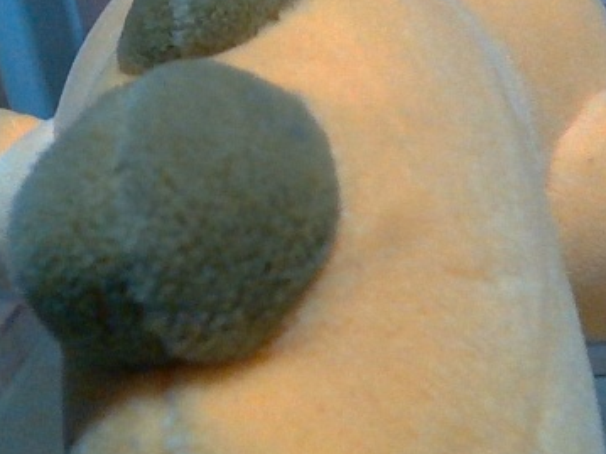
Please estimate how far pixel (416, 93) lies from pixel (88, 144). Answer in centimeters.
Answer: 3.5 centimetres.
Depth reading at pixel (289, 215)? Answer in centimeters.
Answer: 6.4 centimetres.
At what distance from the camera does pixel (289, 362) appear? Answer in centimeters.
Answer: 6.7 centimetres.
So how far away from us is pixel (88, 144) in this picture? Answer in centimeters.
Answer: 6.2 centimetres.
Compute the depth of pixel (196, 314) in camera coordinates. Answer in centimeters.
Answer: 6.0 centimetres.
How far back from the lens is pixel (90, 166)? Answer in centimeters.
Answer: 6.0 centimetres.
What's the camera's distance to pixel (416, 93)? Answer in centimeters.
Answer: 7.3 centimetres.
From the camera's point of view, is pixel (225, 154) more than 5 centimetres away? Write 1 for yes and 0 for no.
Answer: 1
